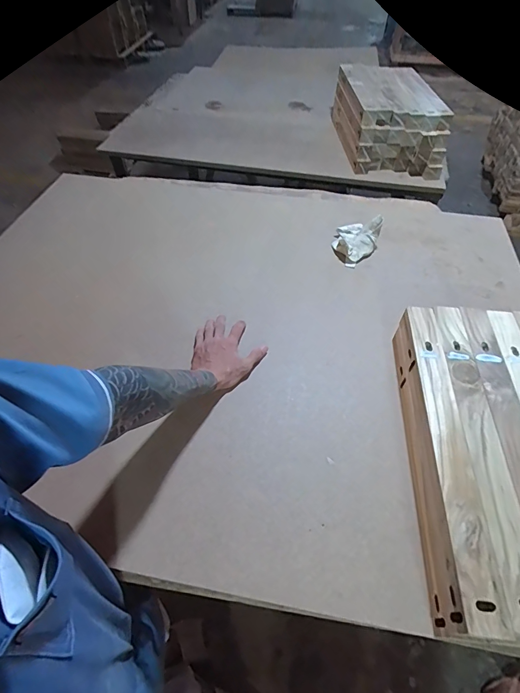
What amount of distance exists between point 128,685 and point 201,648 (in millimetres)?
849

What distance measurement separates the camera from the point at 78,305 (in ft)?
3.91

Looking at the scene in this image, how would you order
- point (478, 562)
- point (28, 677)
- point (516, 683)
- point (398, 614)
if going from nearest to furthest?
point (28, 677) < point (478, 562) < point (398, 614) < point (516, 683)

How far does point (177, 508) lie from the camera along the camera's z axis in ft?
1.68

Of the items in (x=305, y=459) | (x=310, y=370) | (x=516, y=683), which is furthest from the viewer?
(x=516, y=683)

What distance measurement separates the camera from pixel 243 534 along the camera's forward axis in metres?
0.49

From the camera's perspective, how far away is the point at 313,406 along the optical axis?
613 millimetres

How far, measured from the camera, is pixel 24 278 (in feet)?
3.15

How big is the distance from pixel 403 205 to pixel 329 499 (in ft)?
2.69

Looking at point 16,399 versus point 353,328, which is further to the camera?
point 353,328

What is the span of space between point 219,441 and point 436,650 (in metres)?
1.13

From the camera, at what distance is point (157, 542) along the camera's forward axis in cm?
48.5

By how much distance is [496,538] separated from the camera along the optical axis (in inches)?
16.16

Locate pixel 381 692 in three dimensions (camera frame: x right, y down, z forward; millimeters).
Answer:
(356, 1019, 1062)

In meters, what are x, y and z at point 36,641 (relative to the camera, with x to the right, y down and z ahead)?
(-0.151, 0.199, 0.244)

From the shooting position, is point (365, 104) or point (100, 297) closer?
point (365, 104)

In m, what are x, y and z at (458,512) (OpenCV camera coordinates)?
(0.235, 0.197, 0.427)

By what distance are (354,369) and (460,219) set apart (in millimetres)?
591

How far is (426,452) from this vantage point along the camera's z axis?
49.4 centimetres

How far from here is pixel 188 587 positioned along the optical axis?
1.525ft

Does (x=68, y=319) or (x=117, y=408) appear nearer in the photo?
(x=117, y=408)

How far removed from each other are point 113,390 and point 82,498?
378 millimetres

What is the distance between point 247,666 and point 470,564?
104.7 cm
